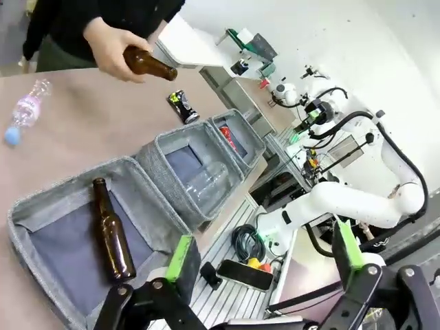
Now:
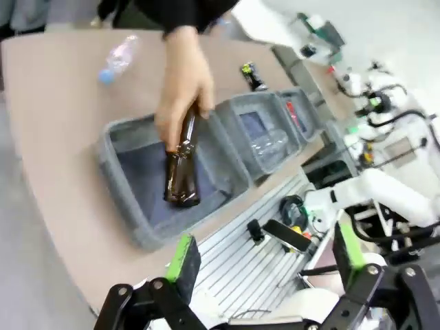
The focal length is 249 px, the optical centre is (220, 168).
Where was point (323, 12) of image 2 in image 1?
[251, 25]
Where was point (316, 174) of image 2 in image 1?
[263, 189]
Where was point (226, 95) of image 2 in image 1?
[151, 135]
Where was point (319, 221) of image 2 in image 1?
[276, 244]
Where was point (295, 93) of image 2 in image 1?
[229, 115]
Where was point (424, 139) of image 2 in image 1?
[369, 134]
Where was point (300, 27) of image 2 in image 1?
[229, 44]
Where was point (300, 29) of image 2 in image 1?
[229, 47]
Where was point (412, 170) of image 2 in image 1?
[361, 167]
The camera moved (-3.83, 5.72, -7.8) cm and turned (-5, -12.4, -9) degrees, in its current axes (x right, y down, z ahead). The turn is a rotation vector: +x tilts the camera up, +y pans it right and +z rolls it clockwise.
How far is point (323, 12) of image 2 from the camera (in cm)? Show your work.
In image 1: (251, 25)
Lens distortion: too large to triangulate
Estimated depth ≈ 244.0 cm
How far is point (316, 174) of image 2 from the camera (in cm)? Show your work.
In image 1: (263, 189)
Lens distortion: too large to triangulate
Estimated depth ≈ 244.2 cm
